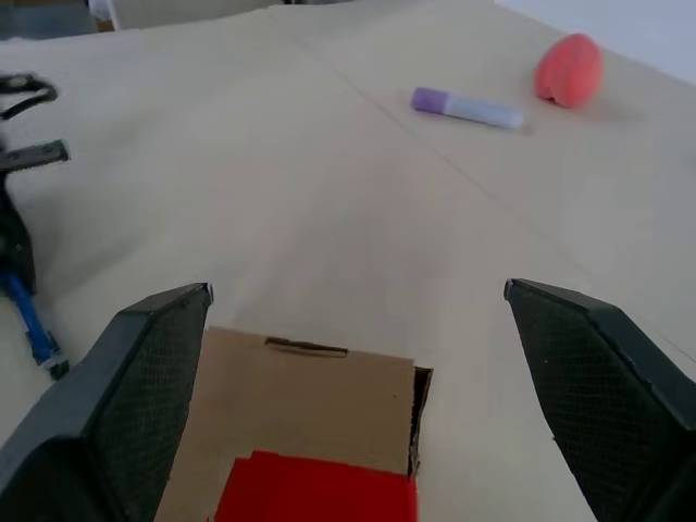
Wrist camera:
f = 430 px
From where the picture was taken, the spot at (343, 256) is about 0.29 m away.
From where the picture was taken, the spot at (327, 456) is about 0.14 m away.
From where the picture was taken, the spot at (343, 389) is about 0.16 m away.
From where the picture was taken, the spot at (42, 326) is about 0.24 m away.
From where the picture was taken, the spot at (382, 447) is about 0.15 m away.
